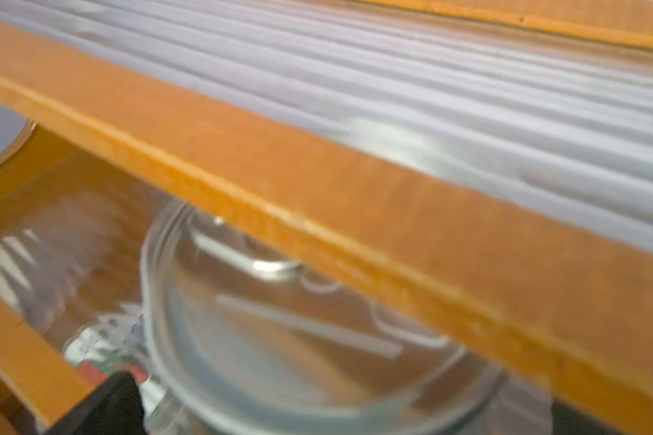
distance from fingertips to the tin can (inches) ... 1.6
